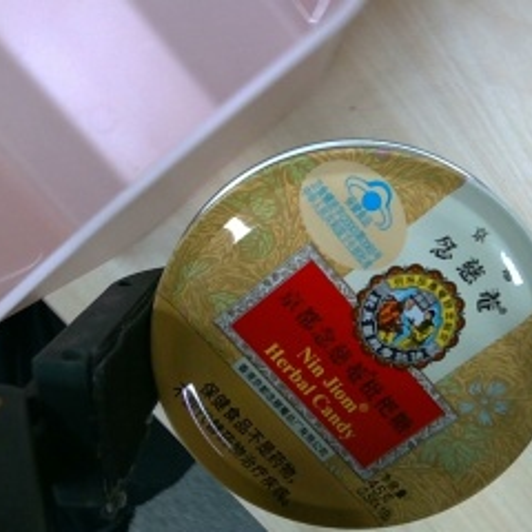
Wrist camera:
What 3D move in camera directions (left/right, up/down, forward/back) takes the Nin Jiom herbal candy tin at 357,324 to the position of the red label at 371,404? Give it in mm. Use signs: + is right and up and forward. Format: JSON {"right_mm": 2, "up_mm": -12, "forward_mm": 2}
Is the Nin Jiom herbal candy tin at 357,324 less than 100 millimeters wide? Format: JSON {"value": true}
